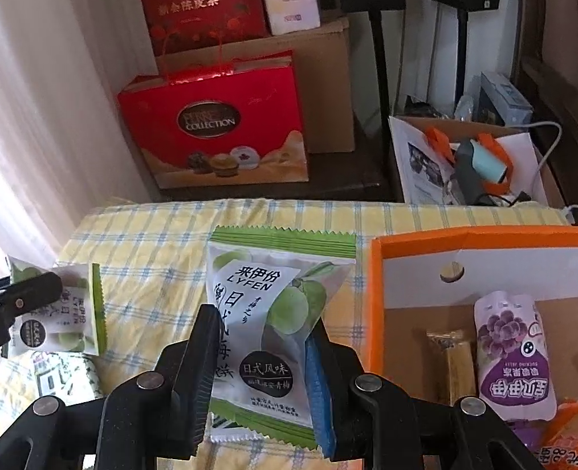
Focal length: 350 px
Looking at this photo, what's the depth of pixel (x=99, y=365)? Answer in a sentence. The depth of pixel (x=99, y=365) is 25.6 cm.
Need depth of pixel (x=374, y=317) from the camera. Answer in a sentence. Pixel (x=374, y=317) appears at a camera distance of 18.3 cm.
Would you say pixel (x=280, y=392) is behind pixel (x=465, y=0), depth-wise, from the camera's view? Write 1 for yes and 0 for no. 0
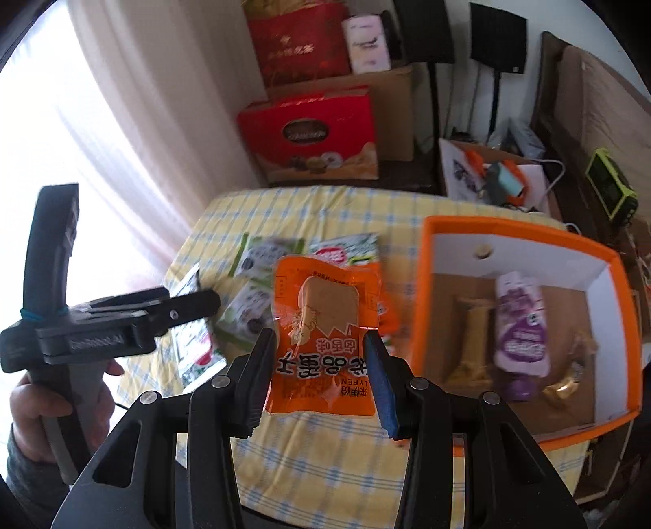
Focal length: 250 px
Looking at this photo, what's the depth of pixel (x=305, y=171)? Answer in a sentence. The depth of pixel (x=305, y=171) is 63.3 cm.
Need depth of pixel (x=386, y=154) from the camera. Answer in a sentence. Pixel (x=386, y=154) appears at a camera distance of 62.2 cm.
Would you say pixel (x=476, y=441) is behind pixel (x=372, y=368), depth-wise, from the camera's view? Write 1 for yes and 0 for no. 0
